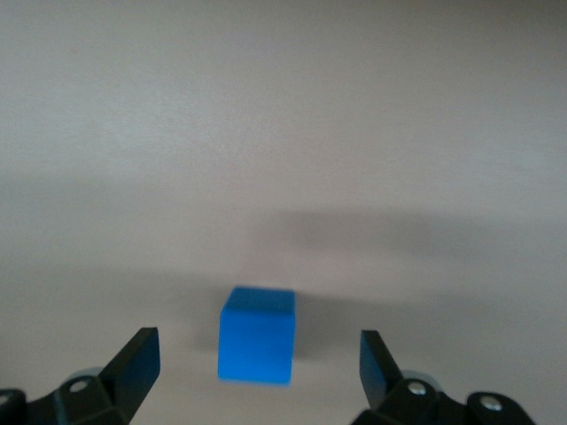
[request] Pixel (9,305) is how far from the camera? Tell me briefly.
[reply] The range from the camera to pixel (9,305) is 27.1 cm.
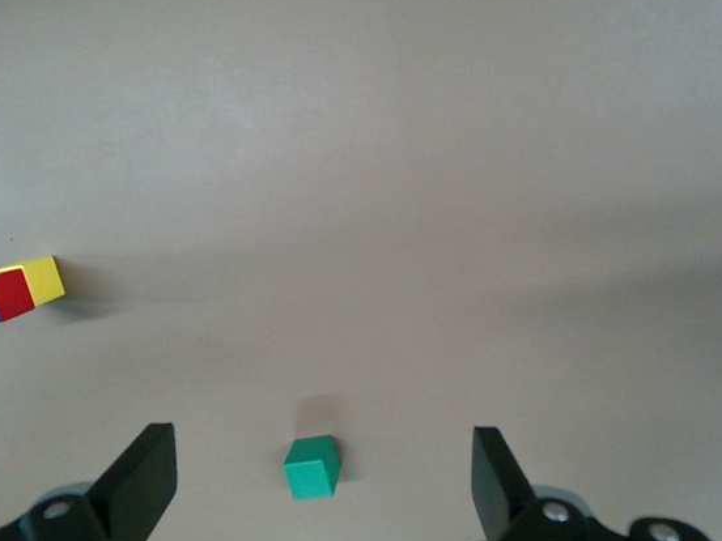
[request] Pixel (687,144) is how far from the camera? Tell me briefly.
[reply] The range from the camera to pixel (687,144) is 47.6 cm.
